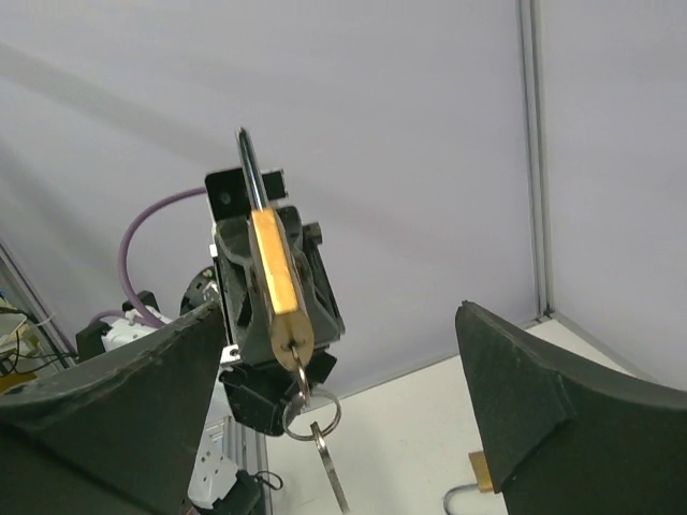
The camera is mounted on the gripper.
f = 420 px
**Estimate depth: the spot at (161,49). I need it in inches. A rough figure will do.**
26in

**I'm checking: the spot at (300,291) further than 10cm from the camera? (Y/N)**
Y

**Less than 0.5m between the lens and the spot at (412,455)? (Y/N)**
N

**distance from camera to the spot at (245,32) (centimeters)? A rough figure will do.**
68cm

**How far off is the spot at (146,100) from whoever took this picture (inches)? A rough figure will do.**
27in

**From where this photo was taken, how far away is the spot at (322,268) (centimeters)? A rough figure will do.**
29cm

